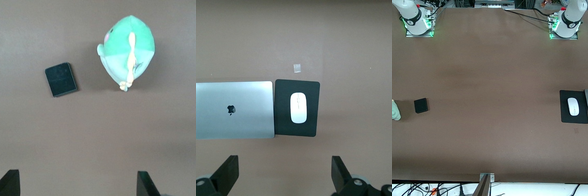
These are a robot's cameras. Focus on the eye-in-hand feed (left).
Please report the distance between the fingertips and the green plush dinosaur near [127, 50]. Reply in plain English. Distance is 0.271 m.
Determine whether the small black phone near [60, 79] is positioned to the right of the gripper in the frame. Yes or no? No
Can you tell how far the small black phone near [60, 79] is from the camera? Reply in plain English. It's roughly 0.569 m from the lens.
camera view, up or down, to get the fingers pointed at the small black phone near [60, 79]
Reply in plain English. Up, in the camera frame.
